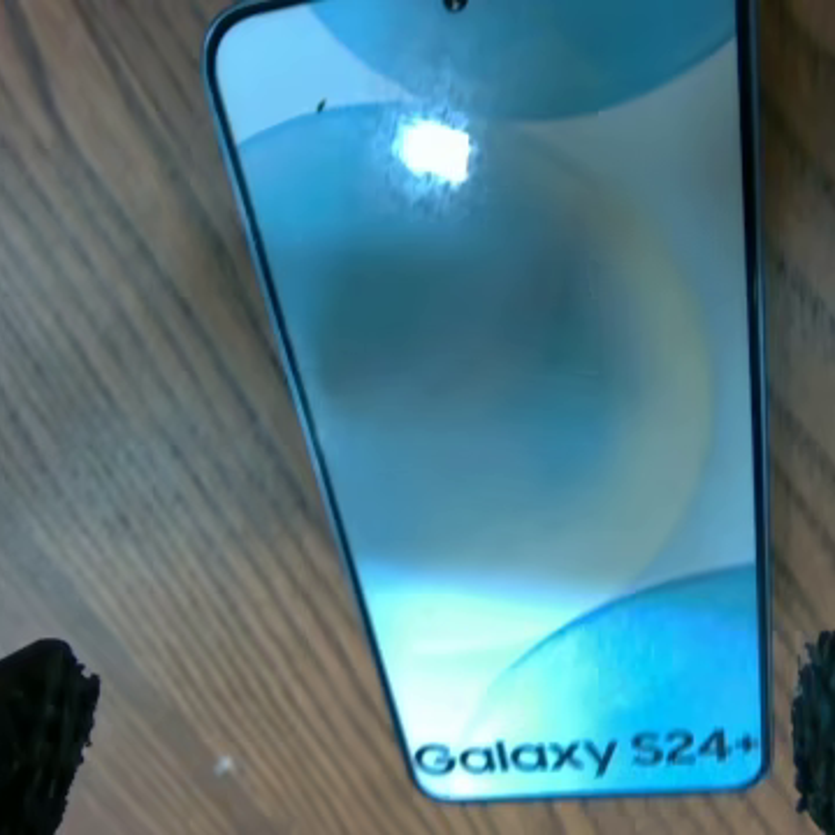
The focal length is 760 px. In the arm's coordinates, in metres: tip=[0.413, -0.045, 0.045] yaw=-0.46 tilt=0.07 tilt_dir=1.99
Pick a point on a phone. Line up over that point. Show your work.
Phone: at (488, 149)
Spot straight below the gripper: (460, 524)
Offset right in the image ≈ 0.003 m
Offset up in the image ≈ 0.062 m
Image right, in the arm's axes = (cos(yaw), sin(yaw)) = (cos(-0.46), sin(-0.46)) = (0.896, -0.444)
Image up, in the arm's axes = (-sin(yaw), cos(yaw)) = (0.444, 0.896)
Move = offset right × image right + offset up × image up = 0.003 × (0.896, -0.444) + 0.062 × (0.444, 0.896) = (0.030, 0.054) m
Target = tip + move = (0.413, -0.045) + (0.030, 0.054) = (0.443, 0.009) m
Length of the move = √(0.030² + 0.054²) = 0.062 m
Lined up already (within 0.02 m)? 0.062 ≥ 0.02, so no
